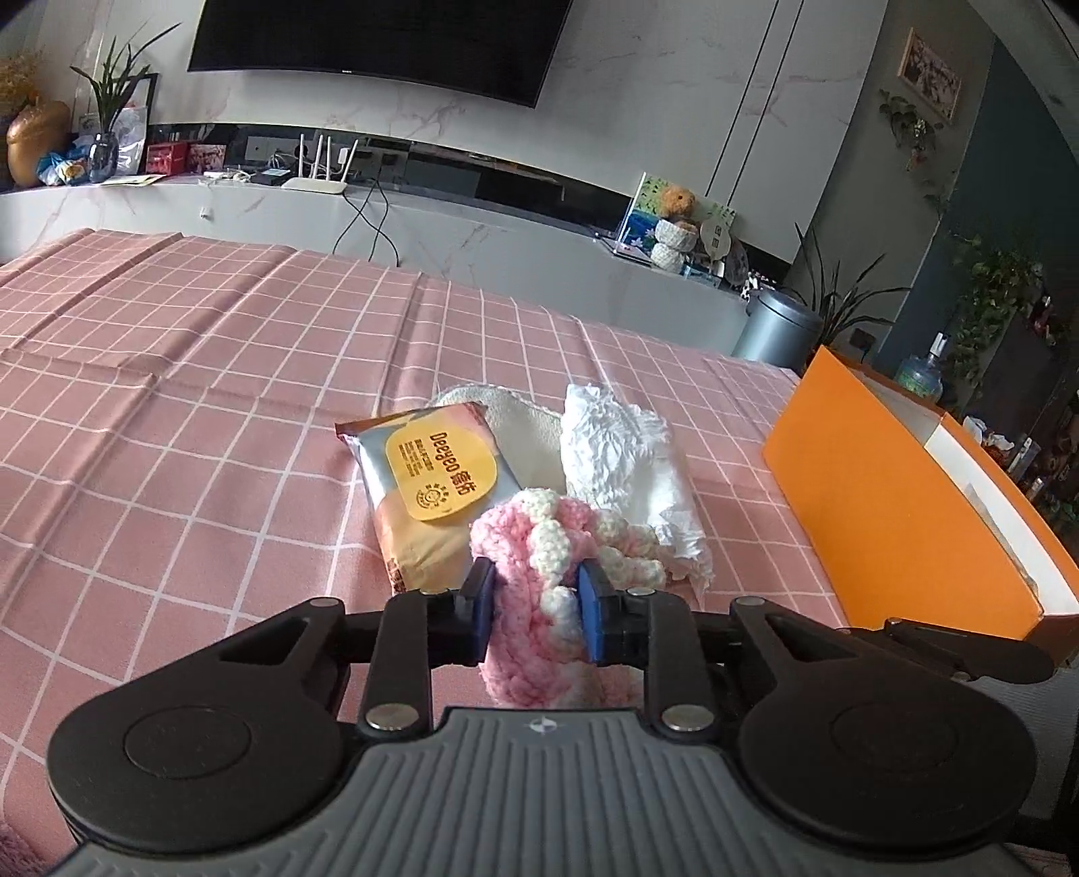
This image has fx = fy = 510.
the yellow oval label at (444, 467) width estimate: 4.7 centimetres.
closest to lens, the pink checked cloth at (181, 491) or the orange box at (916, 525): The pink checked cloth.
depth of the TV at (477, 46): 114.1 centimetres.
